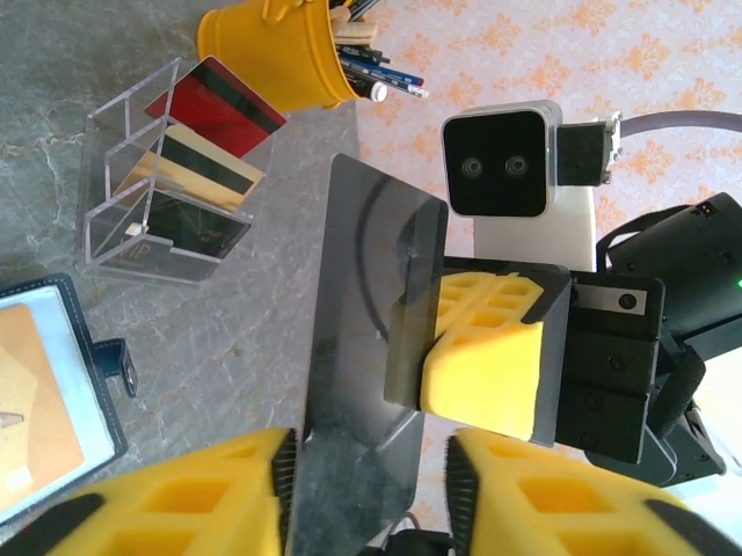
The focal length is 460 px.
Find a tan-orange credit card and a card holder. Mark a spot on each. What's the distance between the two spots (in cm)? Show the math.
Tan-orange credit card: pixel (39, 445), depth ≈ 21.0 cm
Card holder: pixel (58, 402), depth ≈ 21.6 cm
Offset across the image ≈ 1.9 cm
Depth offset = 21.6 − 21.0 = 0.6 cm
Distance = √(offset across the image² + depth offset²) = √(1.9² + 0.6²) = 2.0 cm
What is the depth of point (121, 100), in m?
0.26
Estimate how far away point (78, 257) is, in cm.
25.4
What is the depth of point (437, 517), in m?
0.76
